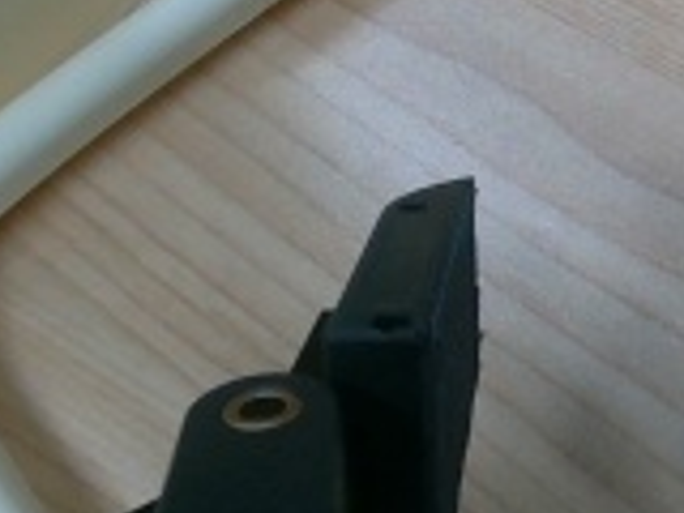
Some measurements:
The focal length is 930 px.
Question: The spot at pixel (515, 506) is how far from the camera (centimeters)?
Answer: The picture puts the spot at pixel (515, 506) at a depth of 13.0 cm.

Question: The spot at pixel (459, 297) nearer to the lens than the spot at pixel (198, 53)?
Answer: Yes

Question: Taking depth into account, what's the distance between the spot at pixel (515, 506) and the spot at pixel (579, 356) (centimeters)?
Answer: The distance of the spot at pixel (515, 506) from the spot at pixel (579, 356) is about 2.4 cm.

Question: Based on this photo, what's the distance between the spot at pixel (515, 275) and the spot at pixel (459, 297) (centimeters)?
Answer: The spot at pixel (459, 297) lies at a distance from the spot at pixel (515, 275) of about 5.7 cm.

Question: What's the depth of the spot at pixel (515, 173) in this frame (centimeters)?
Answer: The distance between the lens and the spot at pixel (515, 173) is 14.9 cm.

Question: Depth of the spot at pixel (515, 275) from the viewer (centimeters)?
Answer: Looking through the camera, the spot at pixel (515, 275) is about 14.3 cm away.

